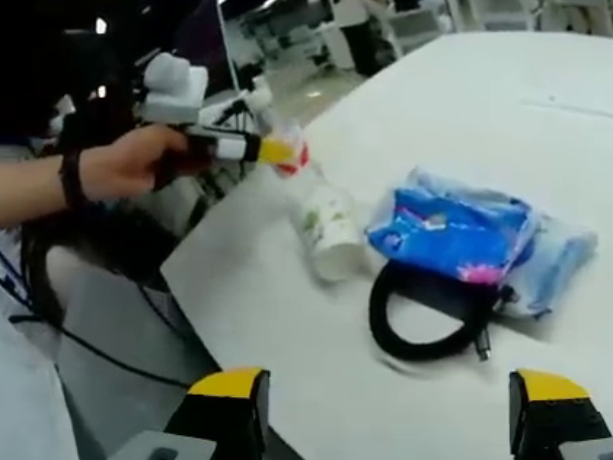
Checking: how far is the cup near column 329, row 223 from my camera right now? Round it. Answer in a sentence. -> By my estimate, the cup near column 329, row 223 is 30 cm from the camera.
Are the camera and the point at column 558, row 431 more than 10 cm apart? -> no
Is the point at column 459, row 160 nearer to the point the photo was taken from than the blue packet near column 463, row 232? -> no
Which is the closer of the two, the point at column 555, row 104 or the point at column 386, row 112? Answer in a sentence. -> Of the point at column 555, row 104 and the point at column 386, row 112, the one in front from the camera's view is the point at column 555, row 104.
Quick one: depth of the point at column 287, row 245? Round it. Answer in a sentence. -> The estimated depth of the point at column 287, row 245 from the camera is 41 cm.
